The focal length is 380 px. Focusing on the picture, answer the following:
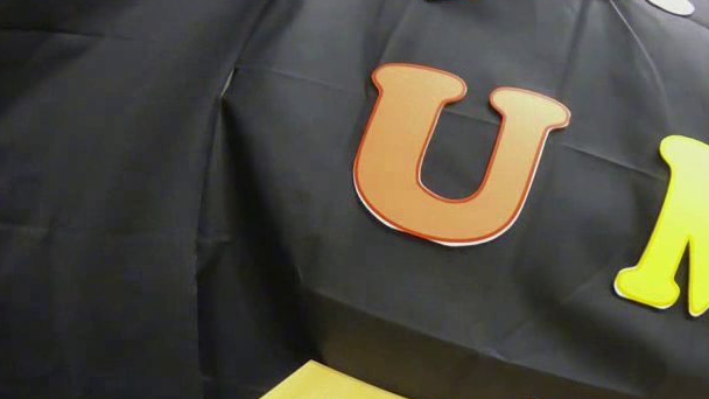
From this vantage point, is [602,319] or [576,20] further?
[576,20]

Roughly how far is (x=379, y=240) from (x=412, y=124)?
8.82 inches

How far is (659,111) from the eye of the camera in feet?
1.393

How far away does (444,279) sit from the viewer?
0.554m

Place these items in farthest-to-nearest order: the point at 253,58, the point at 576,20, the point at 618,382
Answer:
the point at 253,58 > the point at 576,20 > the point at 618,382

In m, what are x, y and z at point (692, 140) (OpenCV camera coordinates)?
(0.492, -0.135, 0.390)

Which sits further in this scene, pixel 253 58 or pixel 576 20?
pixel 253 58

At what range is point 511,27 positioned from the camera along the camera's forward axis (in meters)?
0.567

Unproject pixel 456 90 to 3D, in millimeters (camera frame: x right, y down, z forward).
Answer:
(158, -210, 582)

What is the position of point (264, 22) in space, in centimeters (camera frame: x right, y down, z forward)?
(-20.8, -42.5, 69.5)

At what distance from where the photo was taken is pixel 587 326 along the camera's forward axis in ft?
1.483

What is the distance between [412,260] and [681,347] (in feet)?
1.594

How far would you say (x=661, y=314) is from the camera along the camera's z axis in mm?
396

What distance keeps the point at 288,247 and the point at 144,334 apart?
36.5cm

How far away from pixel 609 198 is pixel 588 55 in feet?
0.943

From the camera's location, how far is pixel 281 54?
675 millimetres

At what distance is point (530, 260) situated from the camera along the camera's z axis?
499 millimetres

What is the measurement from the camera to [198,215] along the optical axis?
673 mm

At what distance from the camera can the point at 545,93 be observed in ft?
1.711

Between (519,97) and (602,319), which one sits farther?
(519,97)

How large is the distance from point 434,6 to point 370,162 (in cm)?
38.3

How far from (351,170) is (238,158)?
22.0 centimetres

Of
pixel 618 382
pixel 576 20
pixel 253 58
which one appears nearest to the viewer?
pixel 618 382
